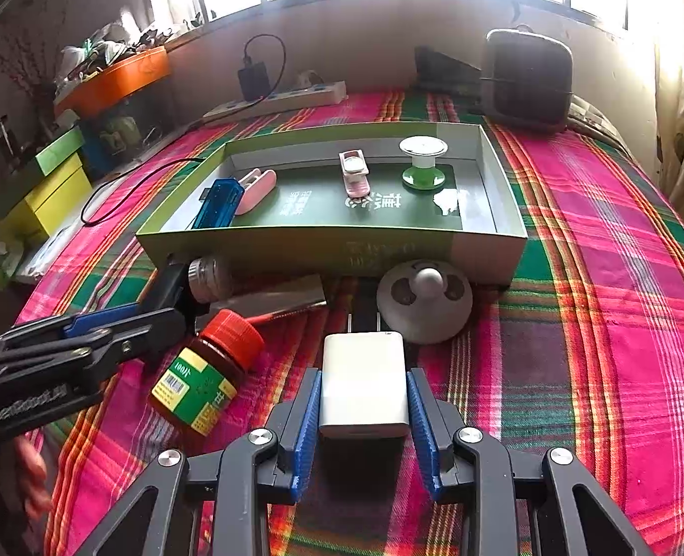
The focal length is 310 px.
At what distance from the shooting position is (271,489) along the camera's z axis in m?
0.062

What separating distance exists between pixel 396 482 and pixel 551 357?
0.092 metres

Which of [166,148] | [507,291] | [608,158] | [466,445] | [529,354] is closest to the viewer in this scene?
[466,445]

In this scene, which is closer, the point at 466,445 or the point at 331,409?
the point at 466,445

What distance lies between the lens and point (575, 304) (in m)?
0.134

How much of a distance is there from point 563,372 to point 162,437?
0.648ft

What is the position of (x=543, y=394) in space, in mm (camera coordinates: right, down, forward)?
(89, 51, 108)

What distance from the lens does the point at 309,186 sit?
0.803 ft

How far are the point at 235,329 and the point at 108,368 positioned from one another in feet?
0.201

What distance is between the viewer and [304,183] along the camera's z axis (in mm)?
251

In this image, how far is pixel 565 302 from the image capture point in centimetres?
13.7

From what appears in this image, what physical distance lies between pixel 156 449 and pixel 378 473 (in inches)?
4.28

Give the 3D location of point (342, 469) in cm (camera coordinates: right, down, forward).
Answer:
(-0.1, 7.4, 10.4)

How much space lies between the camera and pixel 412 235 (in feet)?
0.462

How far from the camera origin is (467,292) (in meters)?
0.135

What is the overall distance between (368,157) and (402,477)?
0.244 m

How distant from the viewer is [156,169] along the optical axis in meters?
0.388

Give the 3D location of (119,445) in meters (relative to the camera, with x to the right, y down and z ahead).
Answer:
(-0.124, 0.087, 0.117)

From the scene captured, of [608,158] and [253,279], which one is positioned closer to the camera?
[253,279]

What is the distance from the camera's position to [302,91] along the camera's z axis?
445 millimetres

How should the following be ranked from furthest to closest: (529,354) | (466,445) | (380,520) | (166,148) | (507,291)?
(166,148) → (507,291) → (529,354) → (380,520) → (466,445)

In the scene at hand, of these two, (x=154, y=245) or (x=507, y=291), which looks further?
(x=154, y=245)

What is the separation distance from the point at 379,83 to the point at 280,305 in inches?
20.19
